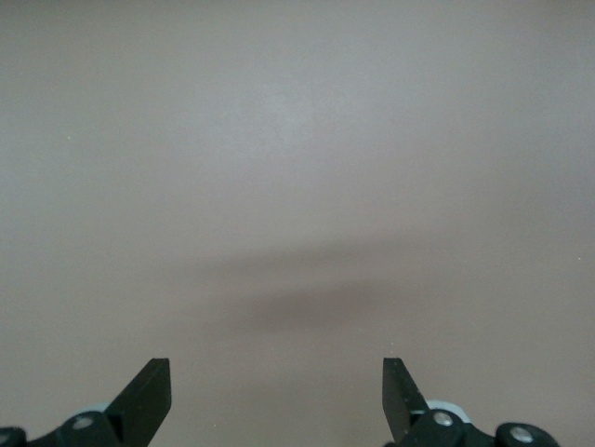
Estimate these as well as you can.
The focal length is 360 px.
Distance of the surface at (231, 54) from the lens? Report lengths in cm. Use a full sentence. The range from the camera to the surface at (231, 54) is 53.0 centimetres.
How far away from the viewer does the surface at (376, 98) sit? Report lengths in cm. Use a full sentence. Seen from the camera, the surface at (376, 98) lies at a depth of 54.2 centimetres.
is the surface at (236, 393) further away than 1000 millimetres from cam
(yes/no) no
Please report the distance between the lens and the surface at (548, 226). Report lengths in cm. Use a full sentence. Relative to the camera, the surface at (548, 226) sits at a depth of 57.6 centimetres.
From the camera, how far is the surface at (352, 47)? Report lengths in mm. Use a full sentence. The surface at (352, 47) appears at a camera distance of 529 millimetres.
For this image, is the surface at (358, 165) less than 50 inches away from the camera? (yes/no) yes
